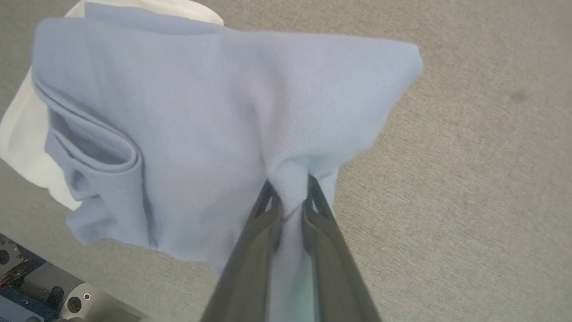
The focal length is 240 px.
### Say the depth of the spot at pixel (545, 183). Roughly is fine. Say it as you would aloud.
Twenty-one centimetres.

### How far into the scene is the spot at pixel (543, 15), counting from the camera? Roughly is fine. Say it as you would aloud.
Twenty-two centimetres.

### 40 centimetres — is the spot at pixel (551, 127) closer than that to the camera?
Yes.

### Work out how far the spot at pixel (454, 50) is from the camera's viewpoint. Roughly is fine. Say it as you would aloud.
Twenty-one centimetres.

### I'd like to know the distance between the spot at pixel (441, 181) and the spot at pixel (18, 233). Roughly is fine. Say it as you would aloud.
Thirty-six centimetres.

